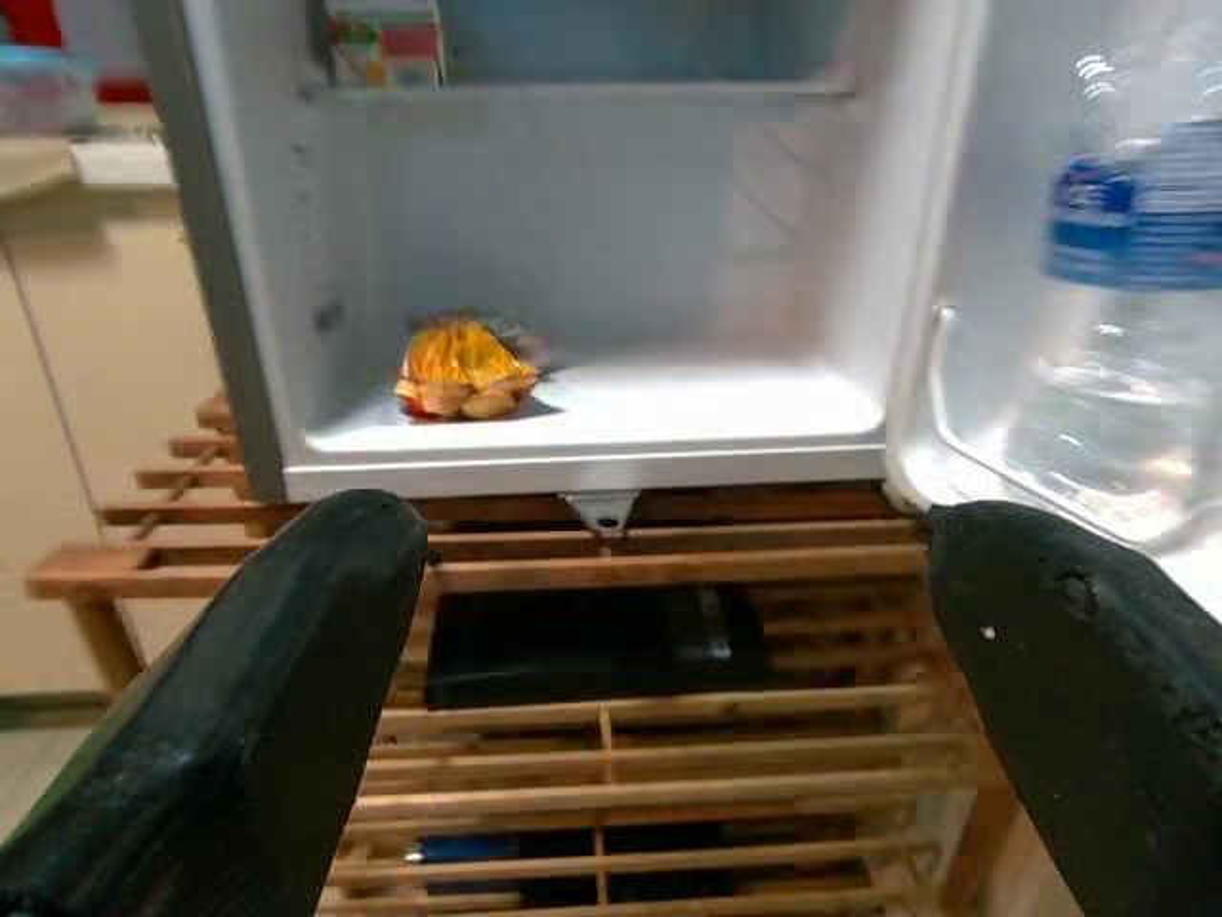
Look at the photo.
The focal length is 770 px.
Q1. Is the yellow-orange packet more than 20 centimeters in width?
A1. No

Q2. Which is the more faraway one, the blue label or the small carton?
A2. The small carton

Q3. How distant is the yellow-orange packet from the blue label?
A3. 33.3 centimeters

